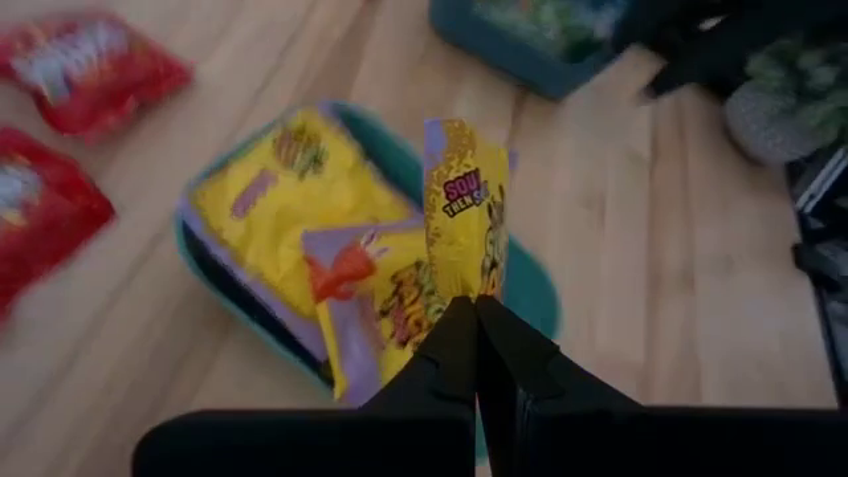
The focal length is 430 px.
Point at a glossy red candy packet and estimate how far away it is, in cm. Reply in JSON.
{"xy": [93, 68], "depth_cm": 20.3}
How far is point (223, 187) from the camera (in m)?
0.163
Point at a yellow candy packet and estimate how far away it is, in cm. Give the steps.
Pixel: (467, 163)
Edge pixels: (424, 209), (504, 209)
Size in pixels = 504 − 424 = 80 px
Actual size ≈ 2.3 cm
Distance from the camera = focal length × actual size ÷ size in pixels = 430 × 2.3 ÷ 80 = 12.4 cm
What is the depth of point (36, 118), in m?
0.201
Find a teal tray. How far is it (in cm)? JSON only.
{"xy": [531, 298], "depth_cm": 20.5}
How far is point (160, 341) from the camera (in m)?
0.185
